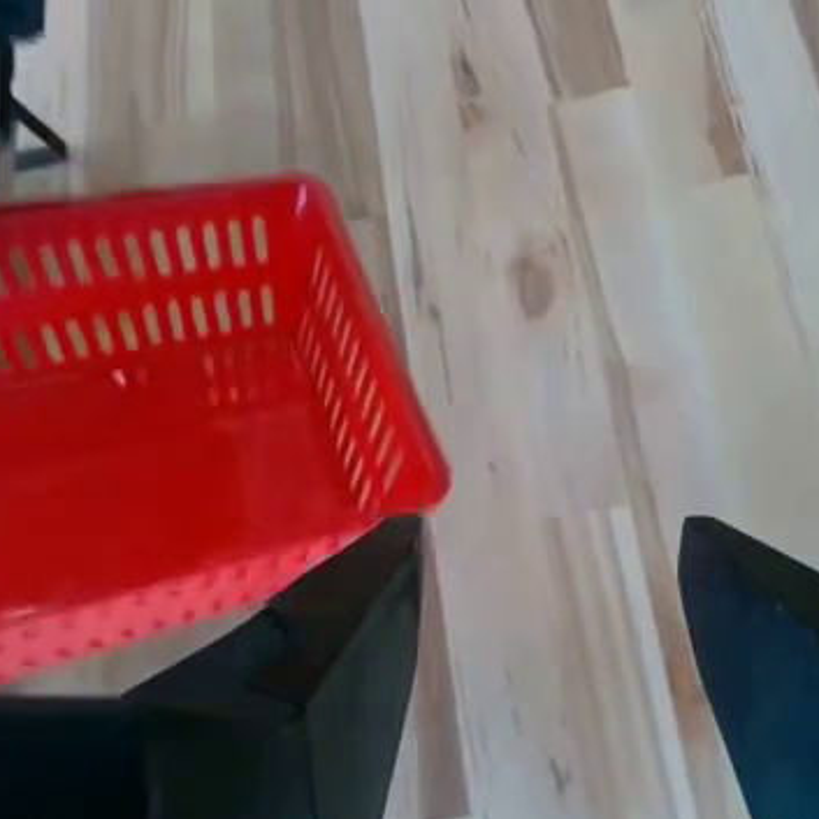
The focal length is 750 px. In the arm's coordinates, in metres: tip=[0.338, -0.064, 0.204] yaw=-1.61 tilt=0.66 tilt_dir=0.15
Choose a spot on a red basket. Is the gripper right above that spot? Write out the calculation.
Red basket: at (61, 472)
Spot straight below the gripper: (600, 619)
Error right in the image ≈ -0.218 m
Error up in the image ≈ 0.057 m
Image right, in the arm's axes = (cos(yaw), sin(yaw)) = (cos(-1.61), sin(-1.61)) = (-0.039, -0.999)
Image up, in the arm's axes = (-sin(yaw), cos(yaw)) = (0.999, -0.039)
Move = error right × image right + error up × image up = -0.218 × (-0.039, -0.999) + 0.057 × (0.999, -0.039) = (0.065, 0.216) m
Target = tip + move = (0.338, -0.064) + (0.065, 0.216) = (0.403, 0.152) m
Length of the move = √(0.065² + 0.216²) = 0.226 m
Lined up (within 0.02 m)? 0.226 ≥ 0.02, so no
